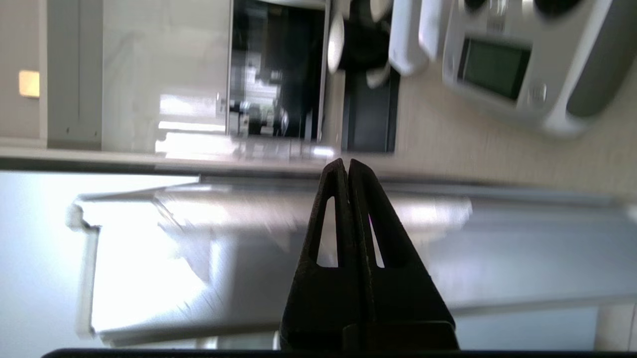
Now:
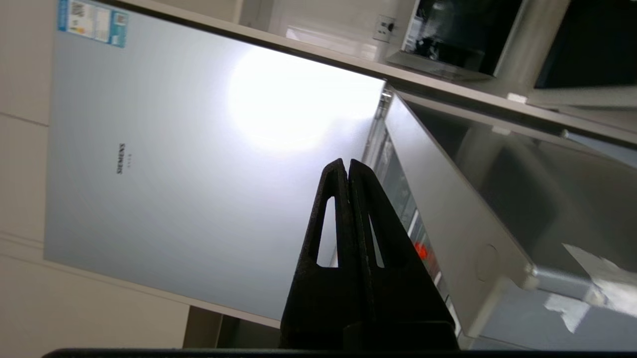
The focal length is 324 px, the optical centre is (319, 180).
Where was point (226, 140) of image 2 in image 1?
[33, 273]
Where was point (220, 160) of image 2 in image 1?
[30, 297]
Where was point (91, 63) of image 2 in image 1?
out of view
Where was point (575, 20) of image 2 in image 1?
[353, 91]
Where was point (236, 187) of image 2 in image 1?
[59, 321]
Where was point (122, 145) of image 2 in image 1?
out of view
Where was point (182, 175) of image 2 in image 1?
out of view
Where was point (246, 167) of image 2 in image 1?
[67, 296]
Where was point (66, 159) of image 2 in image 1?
out of view
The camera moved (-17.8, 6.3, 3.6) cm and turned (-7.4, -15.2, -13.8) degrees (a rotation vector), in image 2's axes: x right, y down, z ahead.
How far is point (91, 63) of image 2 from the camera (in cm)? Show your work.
Same point in image 1: out of view, so can't triangulate
Estimated depth ≈ 69.0 cm
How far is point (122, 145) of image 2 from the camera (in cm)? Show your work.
Same point in image 1: out of view, so can't triangulate
Estimated depth ≈ 74.1 cm
